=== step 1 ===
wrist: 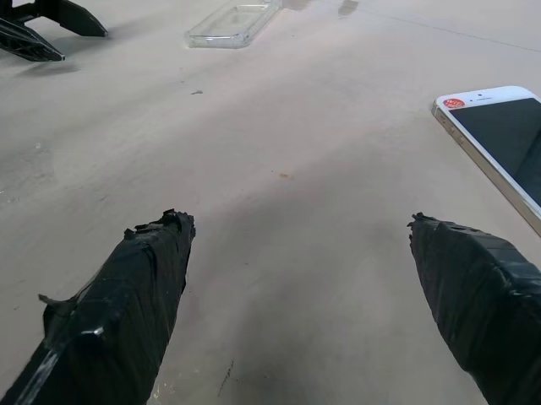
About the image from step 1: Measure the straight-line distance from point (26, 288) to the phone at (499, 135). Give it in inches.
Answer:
9.0 in
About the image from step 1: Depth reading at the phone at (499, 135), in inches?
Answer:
6.4 in
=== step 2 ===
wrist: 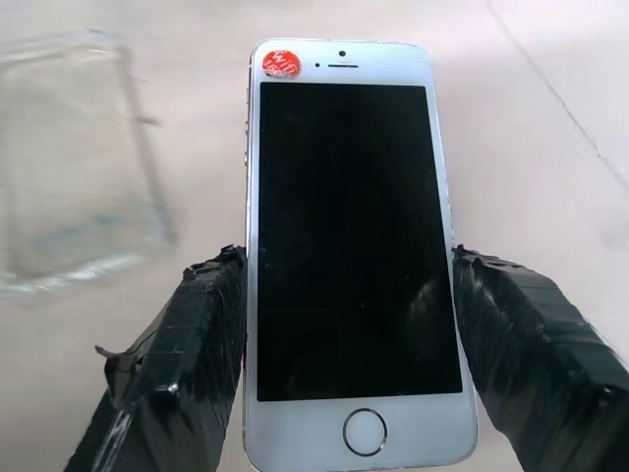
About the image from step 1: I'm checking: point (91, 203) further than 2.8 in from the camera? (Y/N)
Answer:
Y
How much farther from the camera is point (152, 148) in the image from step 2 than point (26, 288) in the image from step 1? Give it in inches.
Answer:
1.0 in
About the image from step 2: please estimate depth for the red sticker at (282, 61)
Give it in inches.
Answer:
4.7 in
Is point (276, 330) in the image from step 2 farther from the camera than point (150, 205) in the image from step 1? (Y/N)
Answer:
N
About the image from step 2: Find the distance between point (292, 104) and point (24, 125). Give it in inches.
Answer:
5.1 in
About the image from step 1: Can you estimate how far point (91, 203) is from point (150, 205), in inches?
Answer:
1.4 in
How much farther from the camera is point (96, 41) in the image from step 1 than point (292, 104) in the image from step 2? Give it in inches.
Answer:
8.7 in
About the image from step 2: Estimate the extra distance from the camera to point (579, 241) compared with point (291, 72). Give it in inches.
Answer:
1.8 in
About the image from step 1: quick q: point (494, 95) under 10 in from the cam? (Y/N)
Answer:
Y
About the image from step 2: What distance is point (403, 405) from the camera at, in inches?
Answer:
3.6 in
